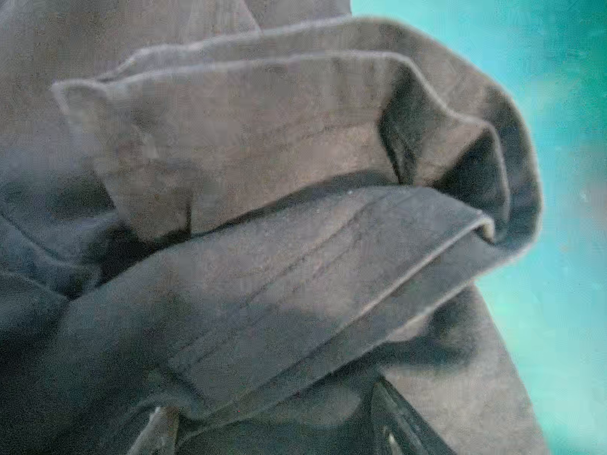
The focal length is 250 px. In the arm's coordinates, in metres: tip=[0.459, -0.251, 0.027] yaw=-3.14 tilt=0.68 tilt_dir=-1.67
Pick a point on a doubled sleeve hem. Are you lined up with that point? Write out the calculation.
Doubled sleeve hem: at (305, 276)
Spot straight below the gripper: (269, 376)
Error right in the picture ≈ 0.012 m
Error up in the picture ≈ 0.036 m
Picture right, in the arm's axes = (cos(yaw), sin(yaw)) = (cos(-3.14), sin(-3.14)) = (-1.000, -0.002)
Picture up, in the arm's axes = (-sin(yaw), cos(yaw)) = (0.002, -1.000)
Move = error right · picture right + error up · picture up = 0.012 · (-1.000, -0.002) + 0.036 · (0.002, -1.000) = (-0.012, -0.036) m
Target = tip + move = (0.459, -0.251) + (-0.012, -0.036) = (0.447, -0.287) m
Distance to move = √((-0.012)² + (-0.036)²) = 0.038 m
Lined up (within 0.02 m)? 0.038 ≥ 0.02, so no
